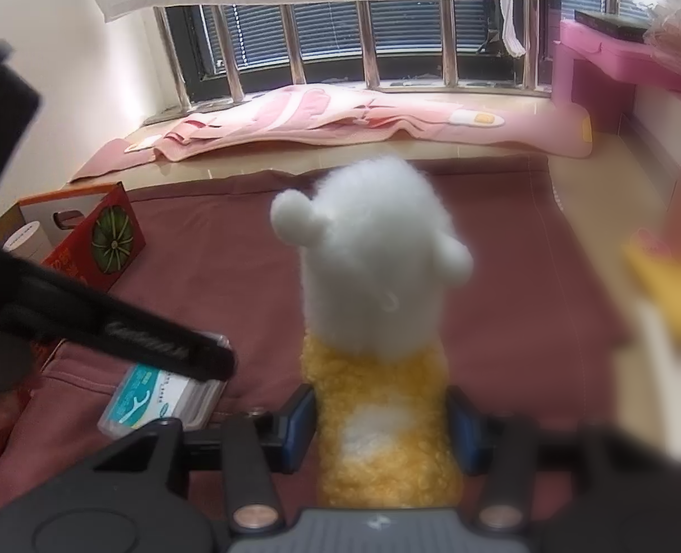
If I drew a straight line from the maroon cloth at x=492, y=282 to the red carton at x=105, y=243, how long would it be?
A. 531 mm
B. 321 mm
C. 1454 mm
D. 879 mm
B
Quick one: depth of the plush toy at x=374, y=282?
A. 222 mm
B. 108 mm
B
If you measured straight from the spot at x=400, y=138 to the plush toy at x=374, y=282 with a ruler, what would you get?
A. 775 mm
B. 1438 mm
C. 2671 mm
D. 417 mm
D
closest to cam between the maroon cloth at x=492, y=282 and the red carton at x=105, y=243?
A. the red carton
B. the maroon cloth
B
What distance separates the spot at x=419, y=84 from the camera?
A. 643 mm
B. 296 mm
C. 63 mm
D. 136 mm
A
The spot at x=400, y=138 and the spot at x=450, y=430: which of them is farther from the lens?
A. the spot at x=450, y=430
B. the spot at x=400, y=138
B
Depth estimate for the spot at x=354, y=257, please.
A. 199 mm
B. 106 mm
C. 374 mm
B
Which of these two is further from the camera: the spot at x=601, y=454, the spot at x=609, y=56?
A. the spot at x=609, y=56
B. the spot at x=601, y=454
A
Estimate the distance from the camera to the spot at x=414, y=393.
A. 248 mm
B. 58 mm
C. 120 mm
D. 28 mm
C
